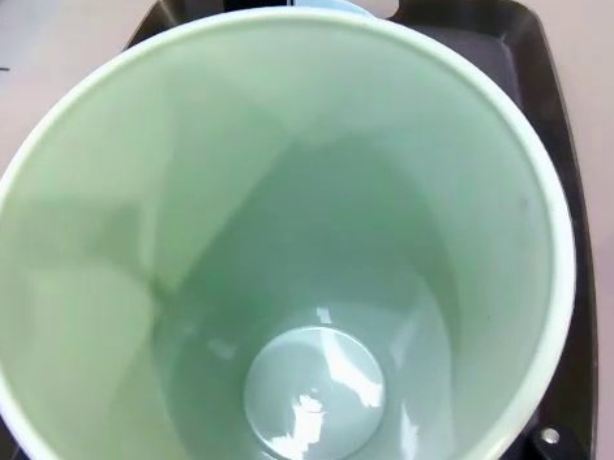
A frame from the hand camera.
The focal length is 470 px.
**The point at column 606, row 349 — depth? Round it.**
The point at column 606, row 349 sits 19 centimeters from the camera.

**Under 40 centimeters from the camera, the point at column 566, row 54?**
Yep

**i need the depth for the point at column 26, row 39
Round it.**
The image puts the point at column 26, row 39 at a depth of 190 centimeters.

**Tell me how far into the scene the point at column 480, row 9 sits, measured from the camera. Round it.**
The point at column 480, row 9 is at a depth of 29 centimeters.

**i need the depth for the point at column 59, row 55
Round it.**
In camera coordinates, the point at column 59, row 55 has a depth of 36 centimeters.

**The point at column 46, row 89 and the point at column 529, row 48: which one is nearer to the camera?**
Of the point at column 46, row 89 and the point at column 529, row 48, nearest the camera position is the point at column 529, row 48.

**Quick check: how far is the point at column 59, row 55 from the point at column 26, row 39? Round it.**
The Euclidean distance from the point at column 59, row 55 to the point at column 26, row 39 measures 208 centimeters.

